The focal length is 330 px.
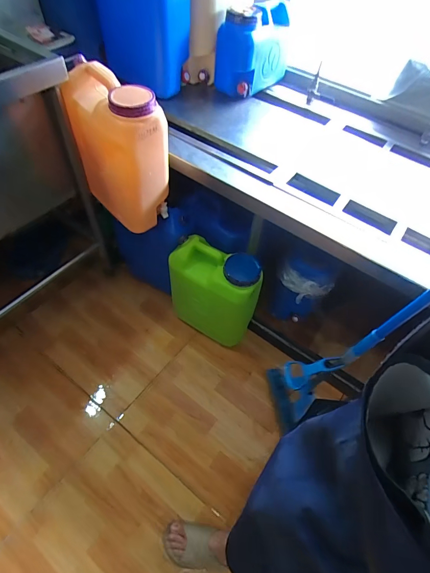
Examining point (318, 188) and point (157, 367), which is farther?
point (157, 367)

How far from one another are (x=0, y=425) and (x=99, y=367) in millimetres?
378

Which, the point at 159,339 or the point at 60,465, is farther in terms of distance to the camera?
the point at 159,339

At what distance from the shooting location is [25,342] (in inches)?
54.98

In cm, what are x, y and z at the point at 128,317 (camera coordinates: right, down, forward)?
(-38.2, 13.7, 146.8)

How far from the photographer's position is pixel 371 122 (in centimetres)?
131.6

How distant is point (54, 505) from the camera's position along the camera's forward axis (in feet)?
3.419

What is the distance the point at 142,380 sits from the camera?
1.294 m

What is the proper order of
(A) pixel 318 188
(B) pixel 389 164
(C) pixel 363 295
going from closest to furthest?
(A) pixel 318 188 → (B) pixel 389 164 → (C) pixel 363 295

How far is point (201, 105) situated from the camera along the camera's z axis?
4.004 feet

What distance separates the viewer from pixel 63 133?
0.988m

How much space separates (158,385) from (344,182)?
1049 millimetres

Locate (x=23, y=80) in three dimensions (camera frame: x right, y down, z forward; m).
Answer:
(-0.473, -0.508, 0.817)

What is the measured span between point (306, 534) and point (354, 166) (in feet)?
3.919

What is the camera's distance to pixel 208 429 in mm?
1192

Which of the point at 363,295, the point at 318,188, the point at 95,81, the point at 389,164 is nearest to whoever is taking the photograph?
the point at 95,81

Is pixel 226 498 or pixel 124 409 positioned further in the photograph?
pixel 124 409

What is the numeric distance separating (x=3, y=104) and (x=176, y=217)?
1.907ft

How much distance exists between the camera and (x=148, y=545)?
3.209 ft

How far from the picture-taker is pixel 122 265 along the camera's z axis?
4.897ft

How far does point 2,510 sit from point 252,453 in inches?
31.98

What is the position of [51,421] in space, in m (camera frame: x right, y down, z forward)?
(-0.577, 0.476, 1.169)

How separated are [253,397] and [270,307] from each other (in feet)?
1.311
